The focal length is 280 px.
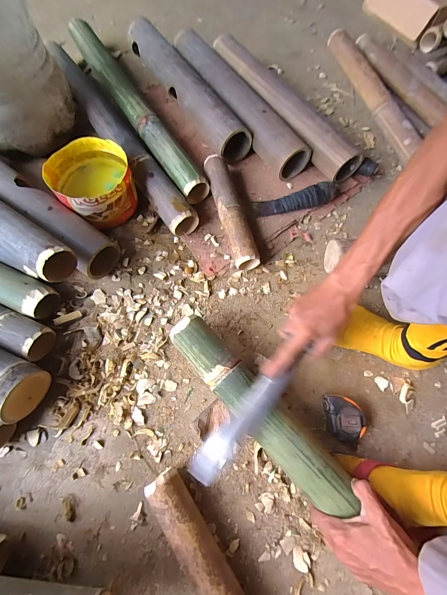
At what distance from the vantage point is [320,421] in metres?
0.47

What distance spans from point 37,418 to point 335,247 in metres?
0.59

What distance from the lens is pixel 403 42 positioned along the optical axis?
78.1 centimetres

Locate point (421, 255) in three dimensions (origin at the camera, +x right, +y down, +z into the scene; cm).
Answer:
(15.9, -3.4, 22.3)

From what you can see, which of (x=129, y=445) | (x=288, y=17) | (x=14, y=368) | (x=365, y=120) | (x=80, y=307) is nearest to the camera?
(x=14, y=368)

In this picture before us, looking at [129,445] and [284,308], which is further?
[284,308]

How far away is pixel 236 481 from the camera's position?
0.43 meters

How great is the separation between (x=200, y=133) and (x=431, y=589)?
789 mm

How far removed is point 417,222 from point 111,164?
0.57 meters

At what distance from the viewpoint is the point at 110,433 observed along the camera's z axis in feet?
1.47

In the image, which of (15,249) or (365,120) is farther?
(365,120)

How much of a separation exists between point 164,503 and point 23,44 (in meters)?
0.80

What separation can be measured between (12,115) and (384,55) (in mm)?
906

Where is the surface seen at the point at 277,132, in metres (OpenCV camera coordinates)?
(0.112, -0.343, 0.574)

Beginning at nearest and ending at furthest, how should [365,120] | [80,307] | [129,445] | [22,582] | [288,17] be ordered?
1. [22,582]
2. [129,445]
3. [80,307]
4. [365,120]
5. [288,17]

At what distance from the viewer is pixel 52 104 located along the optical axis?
0.58 meters

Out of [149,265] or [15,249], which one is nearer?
[15,249]

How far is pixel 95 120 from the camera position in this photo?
0.62m

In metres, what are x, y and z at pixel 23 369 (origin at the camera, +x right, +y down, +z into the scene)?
(-0.291, 0.105, 0.403)

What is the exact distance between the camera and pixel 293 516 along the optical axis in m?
0.42

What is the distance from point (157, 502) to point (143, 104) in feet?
2.53

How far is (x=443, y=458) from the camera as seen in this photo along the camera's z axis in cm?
44.9

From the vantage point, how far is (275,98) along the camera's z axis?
0.62 metres
